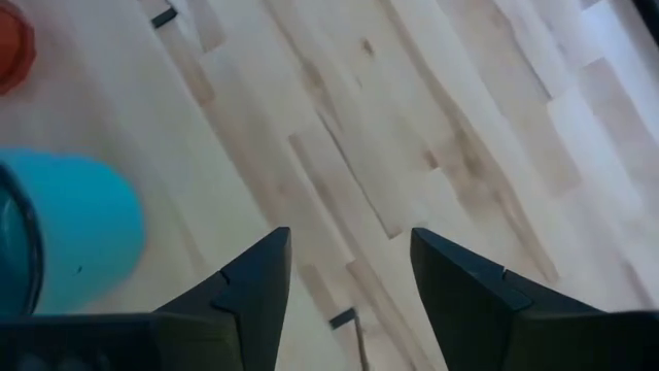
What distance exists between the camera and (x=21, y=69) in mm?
230

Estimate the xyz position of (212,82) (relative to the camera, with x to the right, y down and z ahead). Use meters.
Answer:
(-0.134, -0.118, 0.382)

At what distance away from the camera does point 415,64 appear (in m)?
0.376

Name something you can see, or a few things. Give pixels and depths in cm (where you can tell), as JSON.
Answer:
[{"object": "red cup", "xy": [10, 41]}, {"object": "teal mug", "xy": [62, 232], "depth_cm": 15.3}]

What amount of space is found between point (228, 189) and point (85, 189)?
0.082 m

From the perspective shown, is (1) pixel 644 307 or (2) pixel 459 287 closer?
(2) pixel 459 287

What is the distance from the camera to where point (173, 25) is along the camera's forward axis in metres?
0.382

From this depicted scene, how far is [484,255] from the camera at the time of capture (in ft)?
1.240

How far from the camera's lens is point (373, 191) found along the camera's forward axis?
1.245ft

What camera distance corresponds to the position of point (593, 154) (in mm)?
373

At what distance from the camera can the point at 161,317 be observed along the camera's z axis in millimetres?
34

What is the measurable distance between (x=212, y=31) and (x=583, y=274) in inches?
19.87

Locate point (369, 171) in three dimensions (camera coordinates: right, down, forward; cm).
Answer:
(4.5, -1.7, 37.9)

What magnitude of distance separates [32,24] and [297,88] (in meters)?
0.226

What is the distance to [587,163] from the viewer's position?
14.71 inches

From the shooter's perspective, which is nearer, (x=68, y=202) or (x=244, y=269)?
(x=244, y=269)

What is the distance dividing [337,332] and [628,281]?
335 millimetres
